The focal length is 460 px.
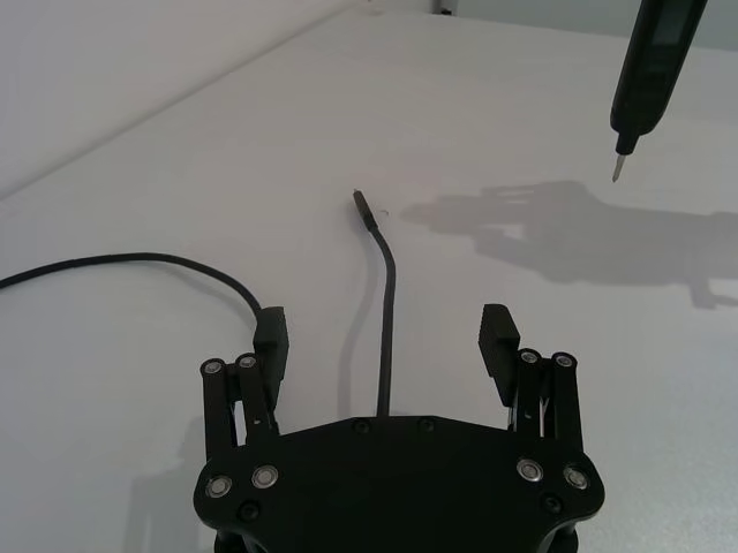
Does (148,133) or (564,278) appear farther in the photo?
(148,133)

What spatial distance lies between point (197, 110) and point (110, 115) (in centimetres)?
8.9

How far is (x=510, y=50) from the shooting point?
0.582 m

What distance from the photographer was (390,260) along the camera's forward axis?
0.987 feet

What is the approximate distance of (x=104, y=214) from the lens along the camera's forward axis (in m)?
0.322

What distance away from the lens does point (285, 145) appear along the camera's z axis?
0.426 meters

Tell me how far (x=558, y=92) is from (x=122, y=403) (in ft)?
1.627

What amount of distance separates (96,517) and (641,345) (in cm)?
27.6

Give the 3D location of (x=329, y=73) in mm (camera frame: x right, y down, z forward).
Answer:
(-48, -256, 563)

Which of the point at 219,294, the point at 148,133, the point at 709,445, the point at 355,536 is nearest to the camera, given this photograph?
the point at 355,536

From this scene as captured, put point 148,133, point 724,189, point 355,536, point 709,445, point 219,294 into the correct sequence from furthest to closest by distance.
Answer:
point 148,133 > point 724,189 > point 219,294 > point 709,445 > point 355,536

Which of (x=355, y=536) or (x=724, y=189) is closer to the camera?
(x=355, y=536)

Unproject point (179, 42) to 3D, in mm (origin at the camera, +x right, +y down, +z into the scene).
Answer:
(-189, -237, 450)

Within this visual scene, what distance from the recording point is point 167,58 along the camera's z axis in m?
0.444

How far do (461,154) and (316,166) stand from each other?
0.131m

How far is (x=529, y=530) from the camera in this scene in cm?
8.8

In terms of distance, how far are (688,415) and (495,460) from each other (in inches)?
6.94

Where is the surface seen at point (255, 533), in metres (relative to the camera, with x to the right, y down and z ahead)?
(-0.022, 0.050, 0.089)

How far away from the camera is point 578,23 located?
0.740 metres

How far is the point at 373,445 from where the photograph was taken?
0.107 m

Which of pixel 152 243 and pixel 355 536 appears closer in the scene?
pixel 355 536

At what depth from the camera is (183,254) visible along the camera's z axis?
299 millimetres

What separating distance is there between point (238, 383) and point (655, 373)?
0.702 ft
